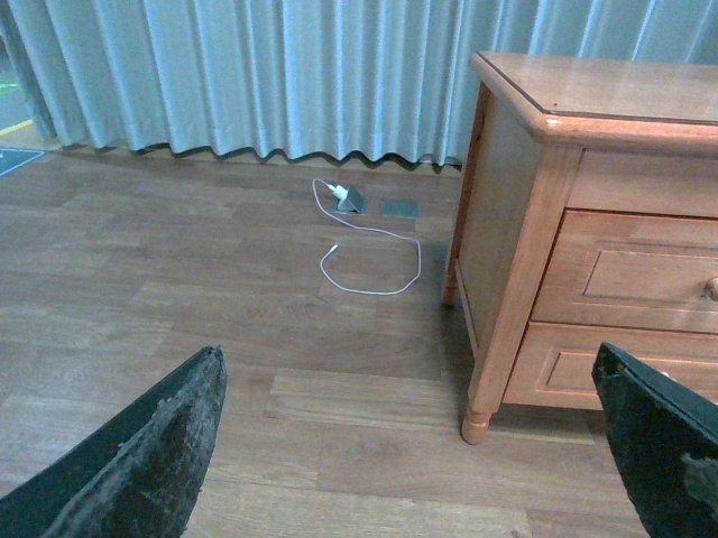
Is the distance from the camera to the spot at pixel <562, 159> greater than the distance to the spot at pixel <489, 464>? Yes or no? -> No
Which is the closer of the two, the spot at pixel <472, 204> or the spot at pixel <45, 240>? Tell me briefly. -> the spot at pixel <472, 204>
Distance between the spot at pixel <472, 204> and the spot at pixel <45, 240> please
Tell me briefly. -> Close to 1.111 m.
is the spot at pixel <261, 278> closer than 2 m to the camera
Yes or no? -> Yes
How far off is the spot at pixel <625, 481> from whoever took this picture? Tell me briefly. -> 0.088 m.
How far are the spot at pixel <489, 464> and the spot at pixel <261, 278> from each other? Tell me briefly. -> Just about 0.650 m.
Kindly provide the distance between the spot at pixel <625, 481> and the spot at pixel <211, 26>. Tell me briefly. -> Close to 1.705 m.
